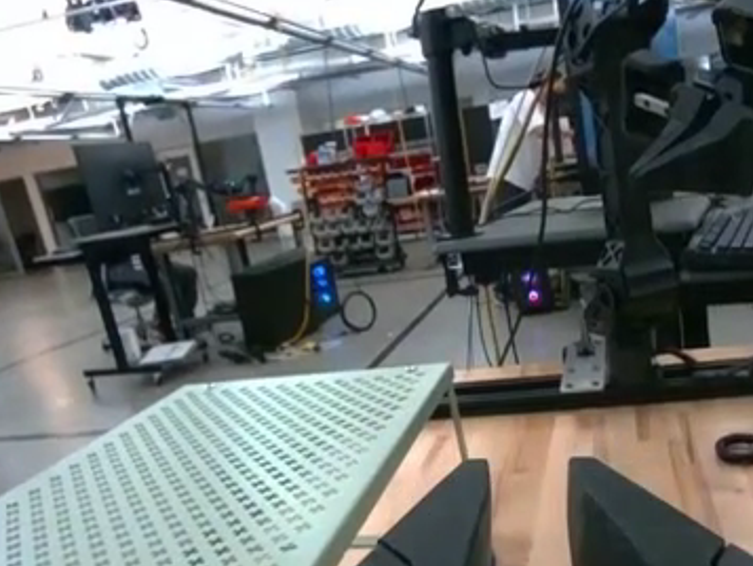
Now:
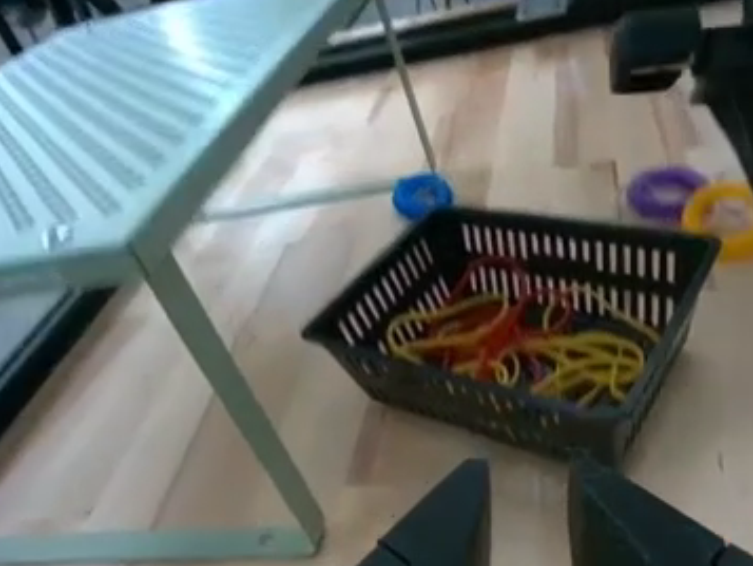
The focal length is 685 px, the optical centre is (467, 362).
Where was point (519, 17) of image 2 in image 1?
[563, 389]
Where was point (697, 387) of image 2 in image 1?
out of view
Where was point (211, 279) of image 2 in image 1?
out of view
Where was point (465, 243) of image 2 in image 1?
out of view
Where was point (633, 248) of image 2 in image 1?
out of view
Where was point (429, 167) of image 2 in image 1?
hidden
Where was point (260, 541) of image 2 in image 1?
out of view
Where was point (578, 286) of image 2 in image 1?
out of view
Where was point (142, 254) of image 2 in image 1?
out of view
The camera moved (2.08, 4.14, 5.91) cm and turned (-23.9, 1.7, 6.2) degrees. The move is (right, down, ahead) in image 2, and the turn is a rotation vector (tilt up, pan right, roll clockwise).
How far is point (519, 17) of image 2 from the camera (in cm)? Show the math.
Same point in image 1: (563, 389)
Lens distortion: small
Without the rotation = (563, 389) rotated by (23.9, -1.7, -6.2) degrees = (535, 81)
Parallax in y = 81 − 17 = 64 px
Pixels from centre = 81 − 362 = -281 px
Depth = (focal length × move down − pixels from centre × move ahead) ÷ parallax = (685 × 4.14 − (-281) × 5.91) ÷ 64 = (2835.9 − (-1660.71)) ÷ 64 = 4496.61 ÷ 64 = 70.3 cm
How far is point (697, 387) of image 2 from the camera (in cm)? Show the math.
Same point in image 1: out of view, so can't triangulate
Depth ≈ 30.0 cm
